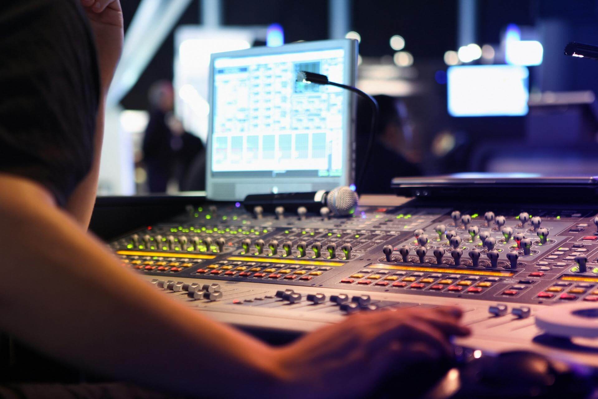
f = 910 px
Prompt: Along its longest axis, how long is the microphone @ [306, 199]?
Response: Looks like 19 centimetres.

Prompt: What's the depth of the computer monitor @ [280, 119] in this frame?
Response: Looks like 163 centimetres.

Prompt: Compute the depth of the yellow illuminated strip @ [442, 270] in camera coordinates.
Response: The camera is 119 centimetres from the yellow illuminated strip @ [442, 270].

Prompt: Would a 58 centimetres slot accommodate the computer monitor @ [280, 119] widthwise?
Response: yes

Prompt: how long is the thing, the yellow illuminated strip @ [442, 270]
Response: Probably 19 centimetres.

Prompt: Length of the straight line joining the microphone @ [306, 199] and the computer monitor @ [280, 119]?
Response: About 17 centimetres, straight-line.

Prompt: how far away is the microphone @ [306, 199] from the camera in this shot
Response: Approximately 156 centimetres.

